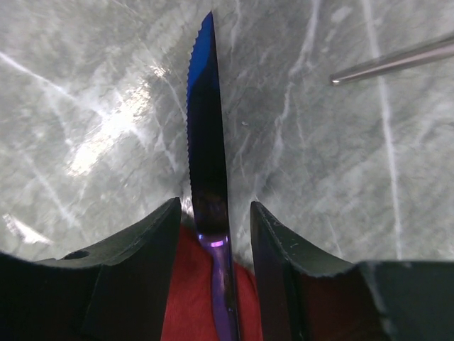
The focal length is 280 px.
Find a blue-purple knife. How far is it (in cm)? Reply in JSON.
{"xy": [206, 133], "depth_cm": 13.9}
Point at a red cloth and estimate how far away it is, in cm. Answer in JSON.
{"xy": [188, 320], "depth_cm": 17.3}
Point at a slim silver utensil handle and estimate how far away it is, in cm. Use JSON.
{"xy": [438, 50], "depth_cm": 13.5}
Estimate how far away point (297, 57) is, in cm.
13.2
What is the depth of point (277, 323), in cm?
7.2
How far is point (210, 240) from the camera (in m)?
0.16
